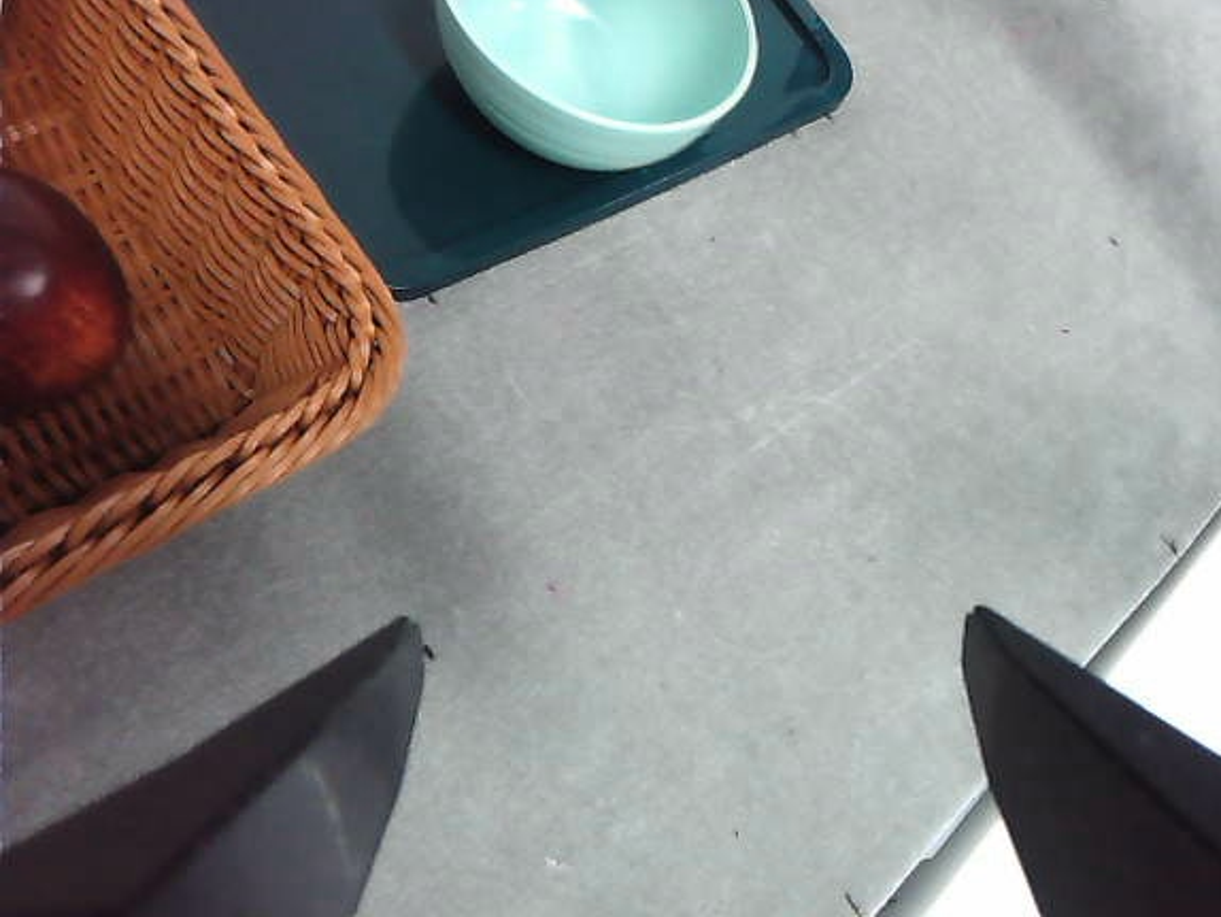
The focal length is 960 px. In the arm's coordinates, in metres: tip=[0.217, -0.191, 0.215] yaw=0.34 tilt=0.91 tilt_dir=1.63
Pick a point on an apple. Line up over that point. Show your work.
Apple: at (64, 290)
Spot straight below the gripper: (484, 814)
Offset right in the image ≈ -0.123 m
Offset up in the image ≈ 0.108 m
Image right, in the arm's axes = (cos(yaw), sin(yaw)) = (cos(0.34), sin(0.34)) = (0.943, 0.333)
Image up, in the arm's axes = (-sin(yaw), cos(yaw)) = (-0.333, 0.943)
Move = offset right × image right + offset up × image up = -0.123 × (0.943, 0.333) + 0.108 × (-0.333, 0.943) = (-0.152, 0.061) m
Target = tip + move = (0.217, -0.191) + (-0.152, 0.061) = (0.065, -0.130) m
Length of the move = √((-0.152)² + 0.061²) = 0.164 m
Lined up to begin with (within 0.02 m)? 0.164 ≥ 0.02, so no
